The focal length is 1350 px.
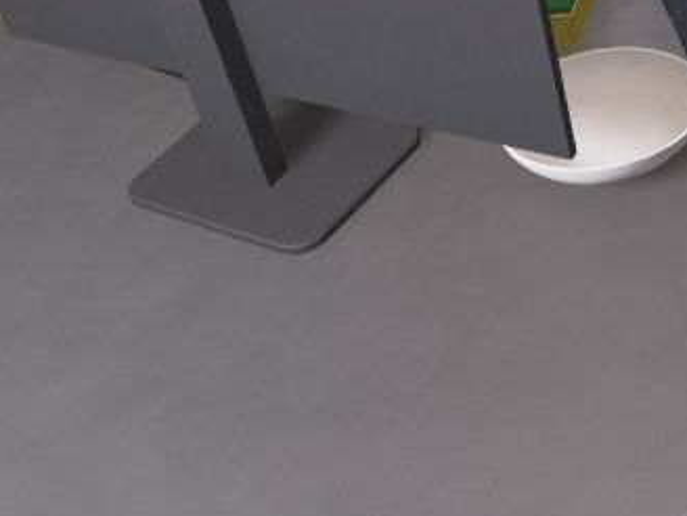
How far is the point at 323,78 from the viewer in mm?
1001

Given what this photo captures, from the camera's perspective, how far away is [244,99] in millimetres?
1049

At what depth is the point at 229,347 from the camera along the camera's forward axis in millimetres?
974

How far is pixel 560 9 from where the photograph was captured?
1.129m

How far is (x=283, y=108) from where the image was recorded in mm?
1185

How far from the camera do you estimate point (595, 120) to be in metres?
1.057

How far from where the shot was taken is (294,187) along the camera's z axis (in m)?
1.087

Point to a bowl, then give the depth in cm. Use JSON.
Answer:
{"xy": [623, 114], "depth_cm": 105.3}

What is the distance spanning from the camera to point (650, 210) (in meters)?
0.966
